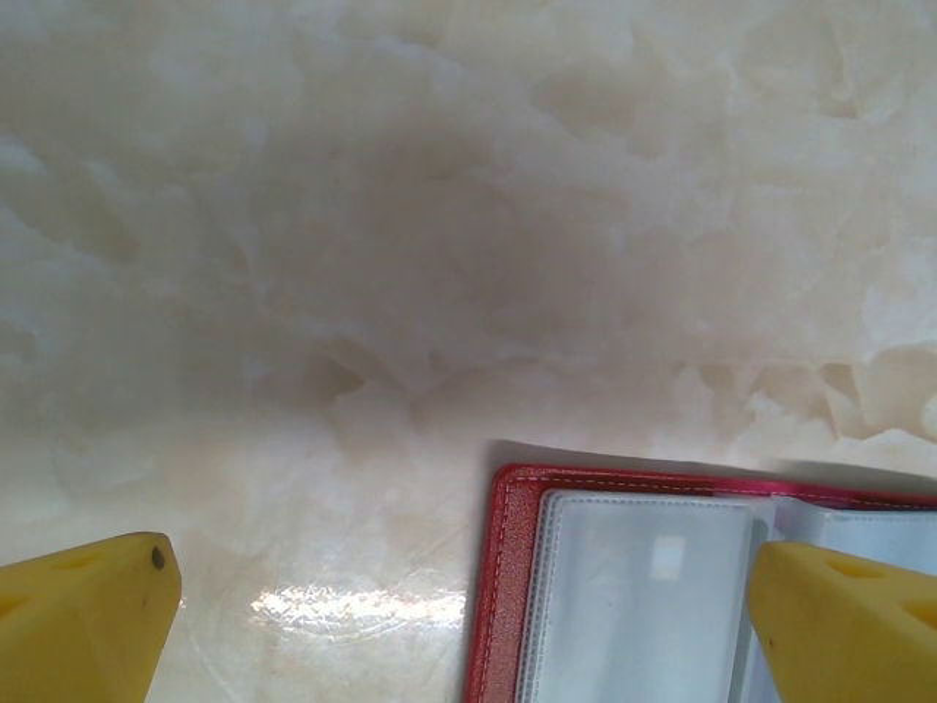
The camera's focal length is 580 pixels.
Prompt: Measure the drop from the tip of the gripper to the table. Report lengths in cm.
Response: about 4.5 cm

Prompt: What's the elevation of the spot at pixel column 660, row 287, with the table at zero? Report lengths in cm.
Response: about 0.0 cm

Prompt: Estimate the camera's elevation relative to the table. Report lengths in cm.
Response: about 13.4 cm

